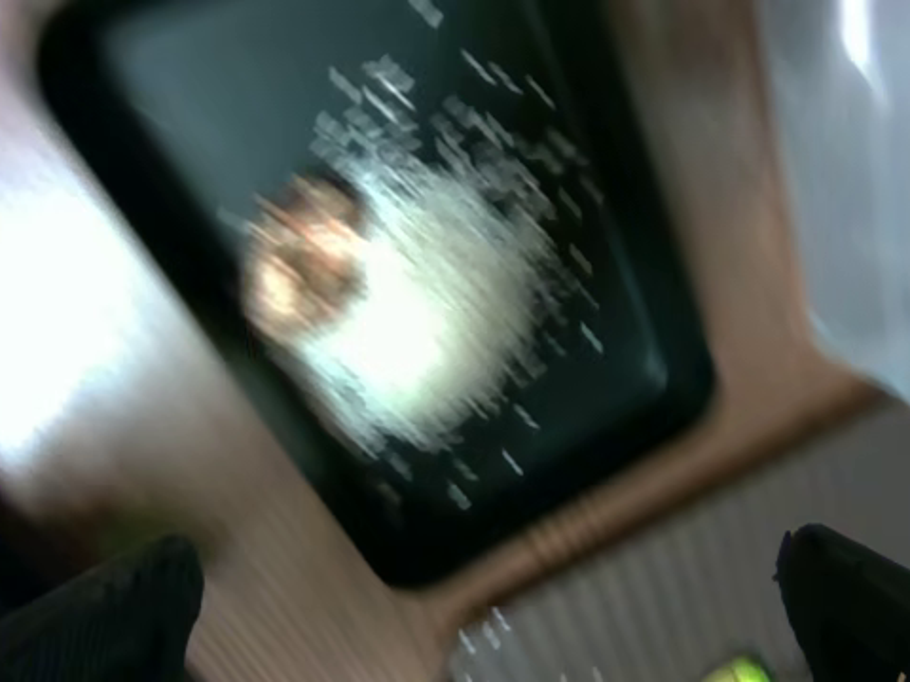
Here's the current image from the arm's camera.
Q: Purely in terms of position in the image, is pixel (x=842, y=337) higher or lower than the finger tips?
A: higher
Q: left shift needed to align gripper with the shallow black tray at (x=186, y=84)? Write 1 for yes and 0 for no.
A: 1
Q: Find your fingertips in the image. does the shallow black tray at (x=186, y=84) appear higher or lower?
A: higher
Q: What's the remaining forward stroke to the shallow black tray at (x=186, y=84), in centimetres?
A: 17.4 centimetres
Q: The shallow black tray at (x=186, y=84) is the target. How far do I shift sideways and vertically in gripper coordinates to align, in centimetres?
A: left 11.3 centimetres, up 5.8 centimetres
